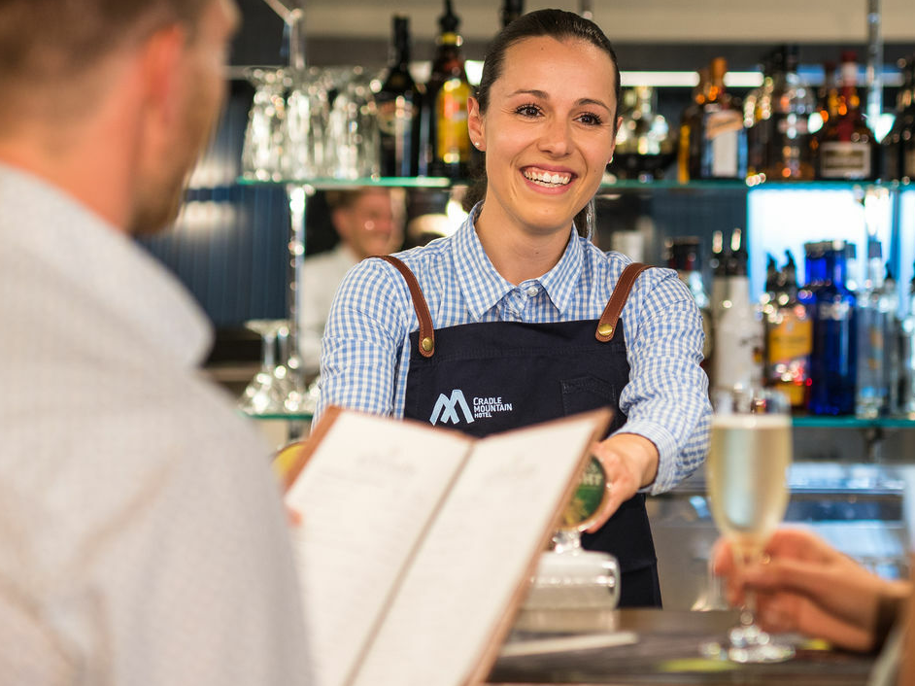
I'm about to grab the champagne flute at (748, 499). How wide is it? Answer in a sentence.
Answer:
The champagne flute at (748, 499) is roughly 0.07 metres across.
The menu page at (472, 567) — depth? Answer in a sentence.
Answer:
The distance between the lens and the menu page at (472, 567) is 1.60 metres.
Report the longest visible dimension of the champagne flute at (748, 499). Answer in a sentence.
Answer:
The real-world length of the champagne flute at (748, 499) comes to approximately 0.24 metres.
